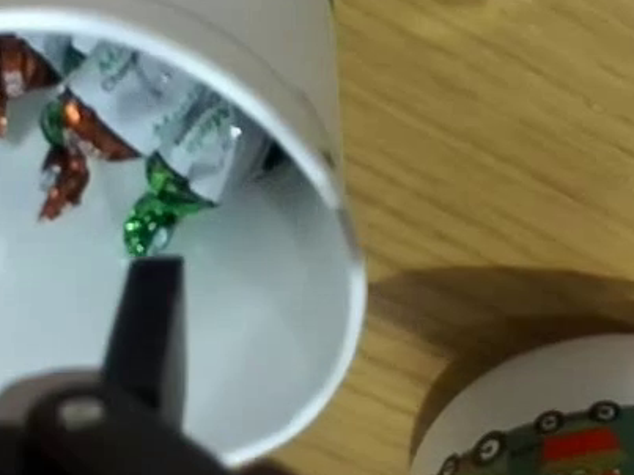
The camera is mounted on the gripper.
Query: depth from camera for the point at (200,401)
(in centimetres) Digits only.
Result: 19.7
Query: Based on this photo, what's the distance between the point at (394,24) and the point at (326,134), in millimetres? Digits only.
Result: 97
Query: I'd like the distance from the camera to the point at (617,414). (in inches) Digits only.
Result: 10.3
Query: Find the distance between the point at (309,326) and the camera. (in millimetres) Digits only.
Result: 185
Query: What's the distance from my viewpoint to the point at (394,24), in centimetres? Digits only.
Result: 25.9
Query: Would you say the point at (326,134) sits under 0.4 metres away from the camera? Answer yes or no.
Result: yes
